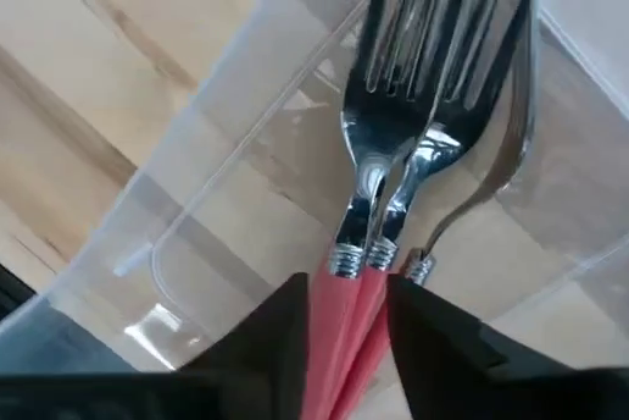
Question: how far till the fingertips are even with the red-pink-handled forks at <374, 183>
Reply in plain English.
Answer: About 2.1 centimeters.

Question: The red-pink-handled forks at <374, 183> sideways from the fingers: how far? Reply in plain English.
Answer: About 0.8 centimeters to the right, I think.

Question: How far up or down in the gripper frame must the TCP shift to be aligned with the red-pink-handled forks at <374, 183>? Reply in plain English.
Answer: Move 2.4 centimeters up.

